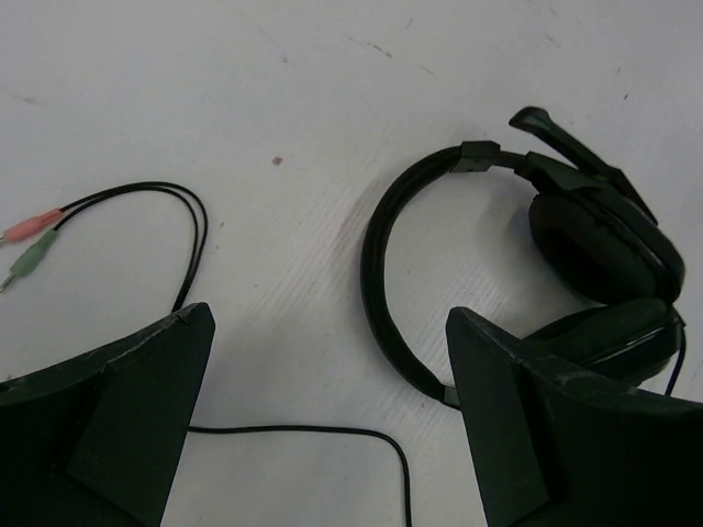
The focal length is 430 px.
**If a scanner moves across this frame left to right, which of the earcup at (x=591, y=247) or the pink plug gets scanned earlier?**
the pink plug

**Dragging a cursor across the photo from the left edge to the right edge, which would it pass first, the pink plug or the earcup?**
the pink plug

